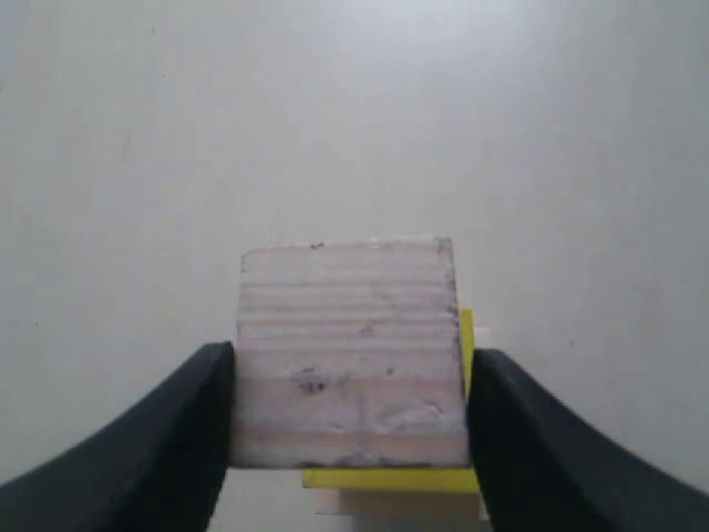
- the spot at pixel (x=625, y=306) distance to camera (cm): 31.7
- farther from lens, the spot at pixel (x=463, y=243) or the spot at pixel (x=157, y=390): spot at pixel (x=463, y=243)
- distance from camera to the spot at pixel (x=502, y=149) (cm): 37.4
- the spot at pixel (x=224, y=122) depth estimate (cm): 43.1
- the spot at pixel (x=388, y=151) distance from lens (cm): 39.1
